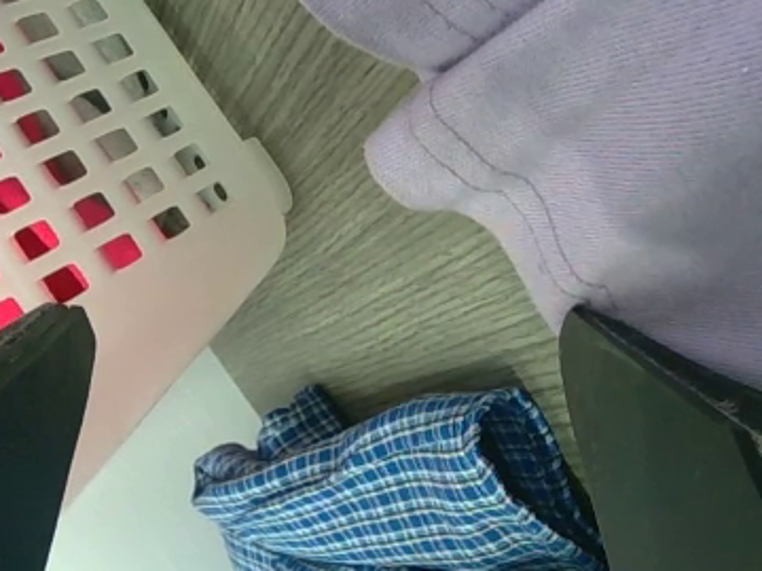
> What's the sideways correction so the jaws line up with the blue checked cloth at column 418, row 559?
About 0.022 m right, I think.
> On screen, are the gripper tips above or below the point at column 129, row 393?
The gripper tips appear above the point at column 129, row 393 in the 2D image.
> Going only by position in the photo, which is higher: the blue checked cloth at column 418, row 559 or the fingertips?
In the photo, the fingertips appear higher than the blue checked cloth at column 418, row 559.
